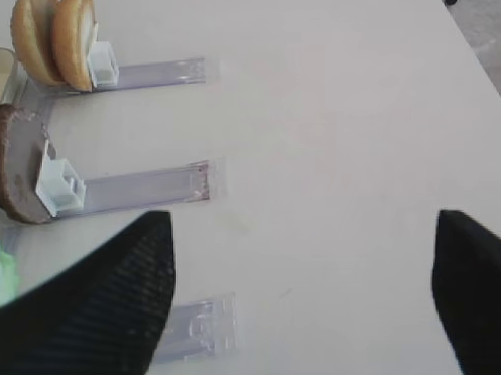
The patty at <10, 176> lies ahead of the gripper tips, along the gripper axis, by 19.5 cm.
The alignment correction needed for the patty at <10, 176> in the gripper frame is 19.5 cm left and 7.6 cm down.
